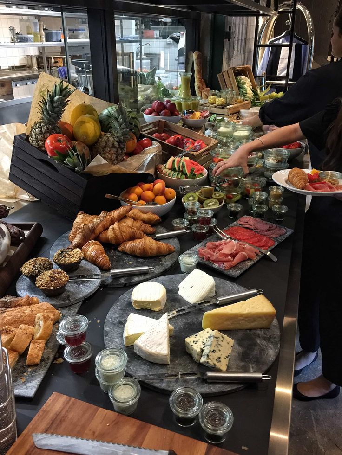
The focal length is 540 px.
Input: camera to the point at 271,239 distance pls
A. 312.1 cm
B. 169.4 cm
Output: B
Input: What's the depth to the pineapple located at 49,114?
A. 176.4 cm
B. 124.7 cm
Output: A
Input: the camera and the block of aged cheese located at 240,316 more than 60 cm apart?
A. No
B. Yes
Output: B
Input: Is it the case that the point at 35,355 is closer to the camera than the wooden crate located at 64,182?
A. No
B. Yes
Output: B
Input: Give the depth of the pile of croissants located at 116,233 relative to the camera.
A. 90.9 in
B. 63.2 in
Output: B
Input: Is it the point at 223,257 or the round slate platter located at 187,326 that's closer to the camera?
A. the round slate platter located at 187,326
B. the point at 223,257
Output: A
